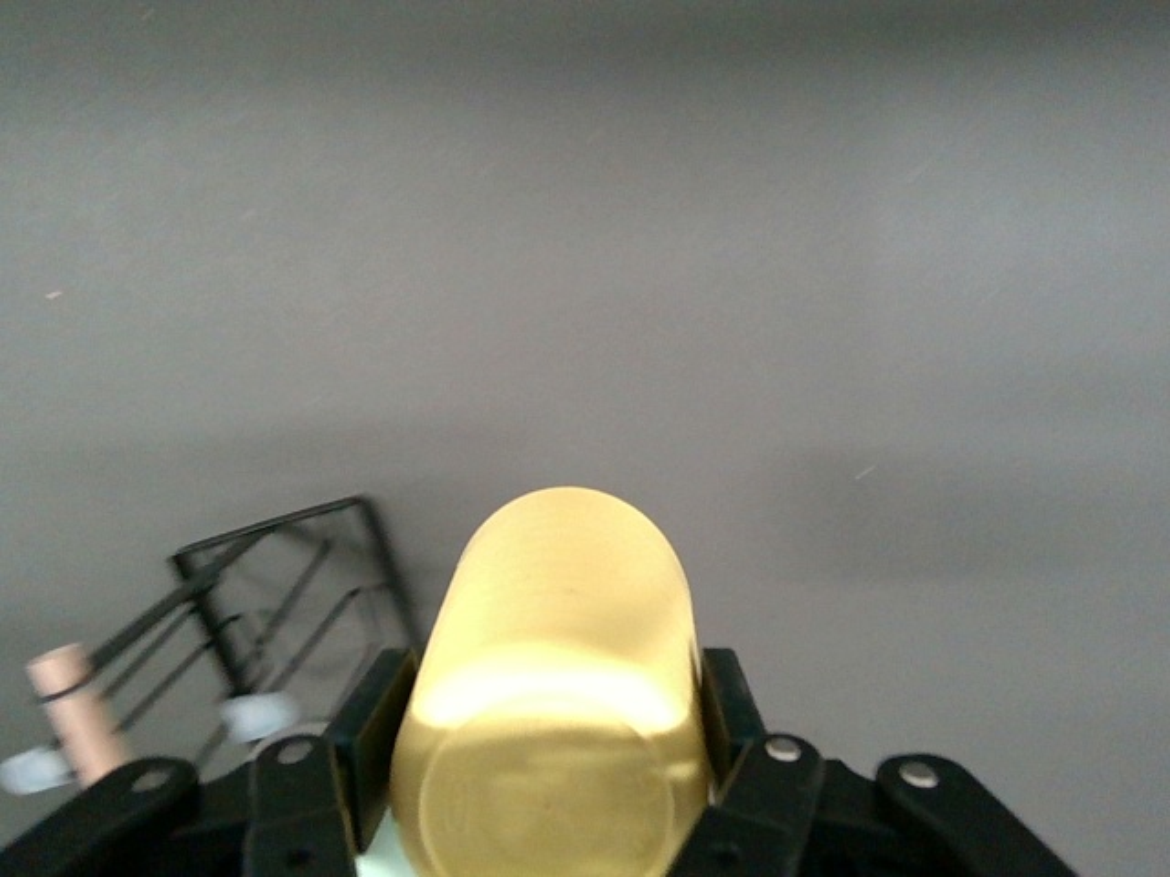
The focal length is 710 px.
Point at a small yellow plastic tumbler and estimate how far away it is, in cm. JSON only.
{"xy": [551, 757], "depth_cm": 11.5}
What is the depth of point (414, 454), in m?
0.431
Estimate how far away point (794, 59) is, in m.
0.371
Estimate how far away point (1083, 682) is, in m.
0.457
